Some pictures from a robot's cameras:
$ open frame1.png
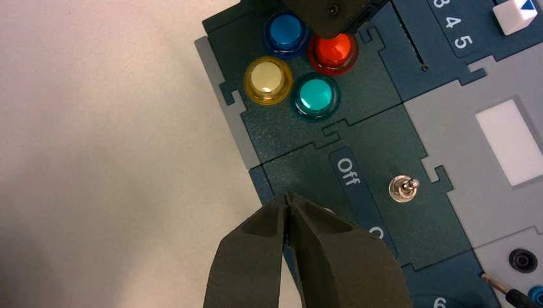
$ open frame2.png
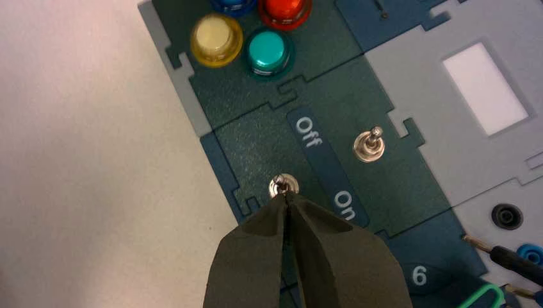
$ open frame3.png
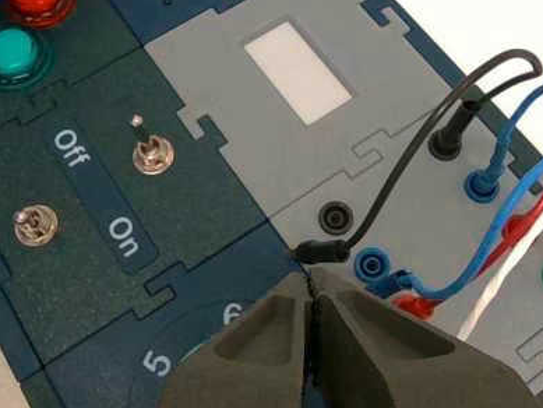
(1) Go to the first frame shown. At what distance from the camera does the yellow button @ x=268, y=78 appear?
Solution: 175 mm.
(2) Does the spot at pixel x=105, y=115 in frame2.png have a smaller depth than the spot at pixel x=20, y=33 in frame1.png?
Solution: Yes.
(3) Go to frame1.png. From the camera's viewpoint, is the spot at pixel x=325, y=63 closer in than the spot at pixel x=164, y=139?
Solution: Yes.
